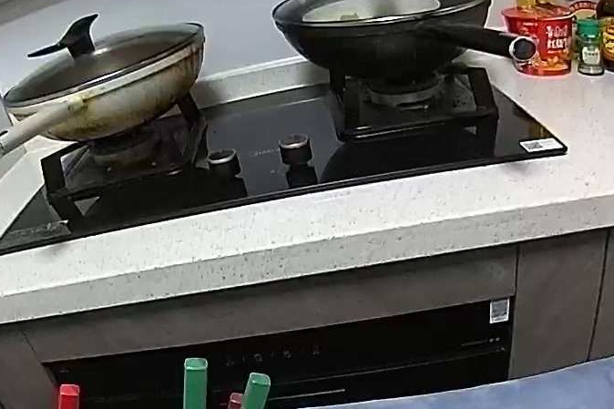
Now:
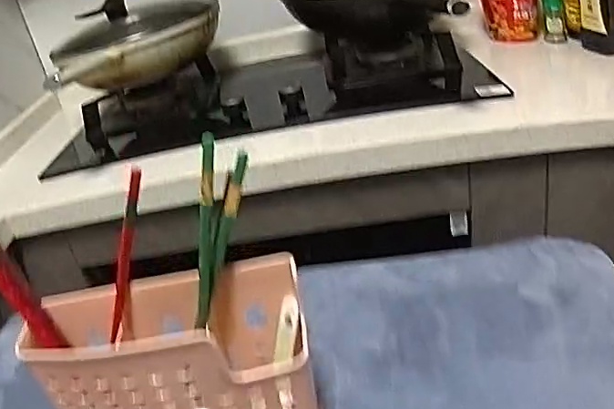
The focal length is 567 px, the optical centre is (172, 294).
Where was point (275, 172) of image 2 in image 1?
[281, 258]
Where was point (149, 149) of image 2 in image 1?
[122, 216]
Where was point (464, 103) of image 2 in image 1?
[508, 163]
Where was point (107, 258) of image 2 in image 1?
[71, 353]
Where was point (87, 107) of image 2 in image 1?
[48, 162]
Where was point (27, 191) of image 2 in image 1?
out of view
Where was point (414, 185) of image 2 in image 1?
[451, 270]
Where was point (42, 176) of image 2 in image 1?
out of view
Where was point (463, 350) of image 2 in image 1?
out of view
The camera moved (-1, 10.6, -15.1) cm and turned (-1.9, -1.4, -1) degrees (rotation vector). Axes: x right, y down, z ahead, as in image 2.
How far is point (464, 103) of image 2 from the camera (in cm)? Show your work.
In image 1: (508, 163)
Lens distortion: too large to triangulate
Estimated depth ≈ 68.5 cm
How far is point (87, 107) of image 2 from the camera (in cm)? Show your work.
In image 1: (48, 162)
Lens distortion: too large to triangulate
Estimated depth ≈ 96.2 cm
